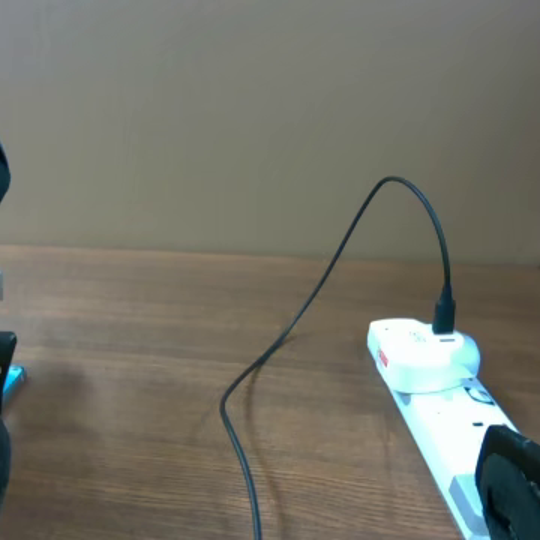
**Is the socket's pixel x-coordinate less than half the image width?**
no

**Suppose a fan blew on the socket from the side that faces away from the centre of the picture. Which way would it get pushed, left or right?**
left

